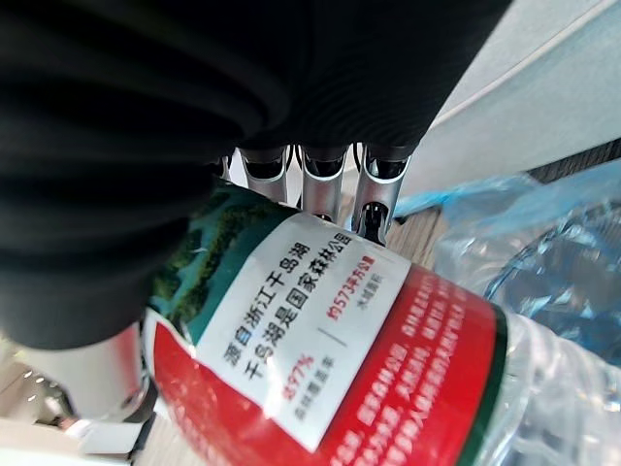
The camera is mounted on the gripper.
Operator: closer one? pixel (462, 37) / pixel (162, 307)
Tell me briefly.
Robot: I'd say pixel (462, 37).
Operator: Kindly provide the distance between pixel (358, 138) and pixel (374, 348). [centimetres] Tell me briefly.
Robot: Close to 5.6 centimetres.
Operator: What distance is pixel (358, 138) from the camera at? [centimetres] Tell me briefly.
Robot: 8.1 centimetres.
Operator: What's the z-distance of pixel (73, 372) from the camera? [centimetres] Tell me briefly.
Robot: That's 7.0 centimetres.
